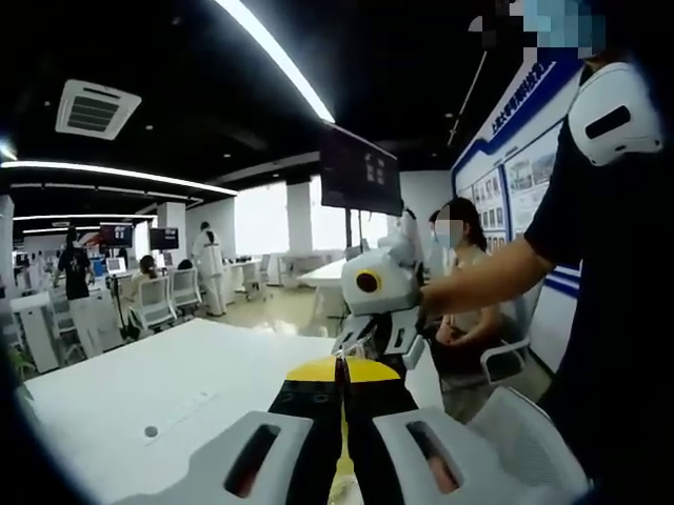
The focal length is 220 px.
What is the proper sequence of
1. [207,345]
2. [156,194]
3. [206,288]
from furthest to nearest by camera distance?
[156,194], [206,288], [207,345]

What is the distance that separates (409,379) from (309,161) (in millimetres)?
4226

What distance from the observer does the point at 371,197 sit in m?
0.971

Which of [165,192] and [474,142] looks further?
[165,192]

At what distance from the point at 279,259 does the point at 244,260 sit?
33.06 inches

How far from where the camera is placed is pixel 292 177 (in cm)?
513.7

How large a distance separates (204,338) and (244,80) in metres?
2.518

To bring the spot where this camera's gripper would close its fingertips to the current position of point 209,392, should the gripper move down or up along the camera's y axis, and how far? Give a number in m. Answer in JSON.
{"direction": "down", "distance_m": 0.332}

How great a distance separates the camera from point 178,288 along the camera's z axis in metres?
2.406

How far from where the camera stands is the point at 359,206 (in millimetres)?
915

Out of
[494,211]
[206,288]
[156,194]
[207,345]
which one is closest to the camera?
[207,345]

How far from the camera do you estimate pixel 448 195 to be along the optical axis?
14.024ft

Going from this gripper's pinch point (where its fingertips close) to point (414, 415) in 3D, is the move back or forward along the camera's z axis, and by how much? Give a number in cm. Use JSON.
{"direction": "back", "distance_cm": 7.4}

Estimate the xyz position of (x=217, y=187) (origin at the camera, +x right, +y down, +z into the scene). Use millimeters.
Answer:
(-2971, -1557, 4632)

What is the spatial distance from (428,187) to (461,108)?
7.517 feet

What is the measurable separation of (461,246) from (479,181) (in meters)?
2.403

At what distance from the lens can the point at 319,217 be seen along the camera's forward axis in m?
5.125

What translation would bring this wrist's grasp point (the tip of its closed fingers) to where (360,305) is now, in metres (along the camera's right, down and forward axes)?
(0.024, 0.006, 0.108)

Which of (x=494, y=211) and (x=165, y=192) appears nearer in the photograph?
(x=494, y=211)

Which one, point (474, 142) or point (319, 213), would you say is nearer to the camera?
point (474, 142)

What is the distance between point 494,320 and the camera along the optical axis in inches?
28.69

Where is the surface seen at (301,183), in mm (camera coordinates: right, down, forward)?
(-950, -1676, 5202)

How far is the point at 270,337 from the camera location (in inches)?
33.39

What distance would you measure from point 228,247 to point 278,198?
1.945 metres

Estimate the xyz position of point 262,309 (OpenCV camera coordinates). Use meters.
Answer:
(-1.359, 1.002, 3.635)

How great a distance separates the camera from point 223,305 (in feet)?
11.031

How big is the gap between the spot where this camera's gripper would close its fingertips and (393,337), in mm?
101
